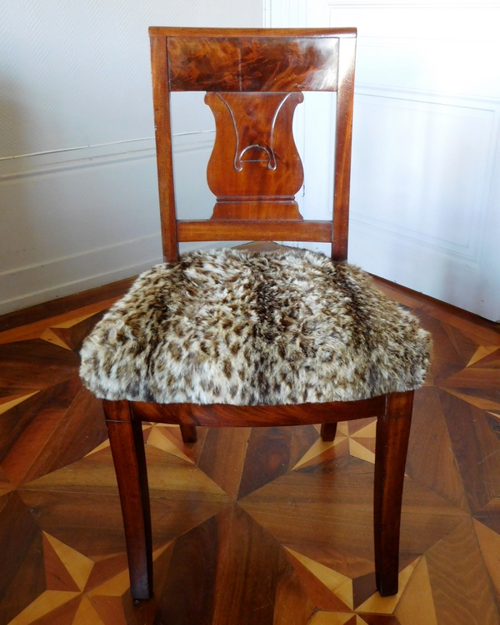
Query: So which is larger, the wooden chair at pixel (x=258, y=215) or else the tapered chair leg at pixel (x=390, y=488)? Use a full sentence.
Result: The larger object between the wooden chair at pixel (x=258, y=215) and the tapered chair leg at pixel (x=390, y=488) turns out to be the wooden chair.
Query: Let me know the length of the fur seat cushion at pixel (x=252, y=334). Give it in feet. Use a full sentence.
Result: Taking its longest dimension, the fur seat cushion at pixel (x=252, y=334) measures about 1.6 ft.
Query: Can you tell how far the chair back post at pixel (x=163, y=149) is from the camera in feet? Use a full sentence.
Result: The distance from the camera to the chair back post at pixel (x=163, y=149) comes out to 4.9 ft.
